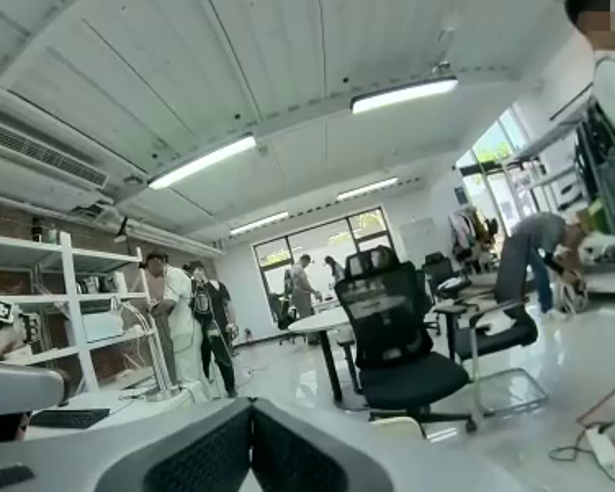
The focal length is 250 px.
From the surface at (141,206) to the surface at (100,267) it is 1.34 m.
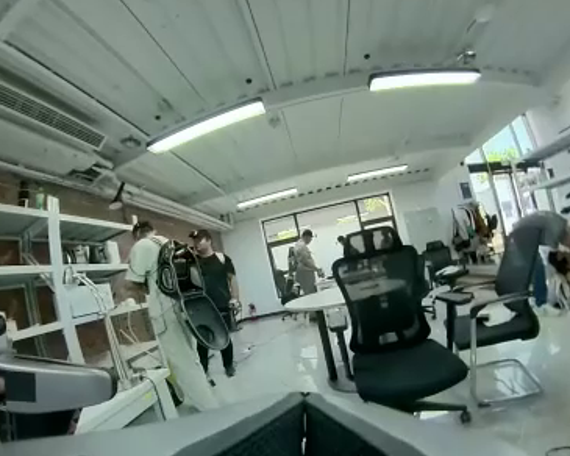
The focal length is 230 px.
From the surface at (391,339) to the surface at (250,188) it is 3.70 m.
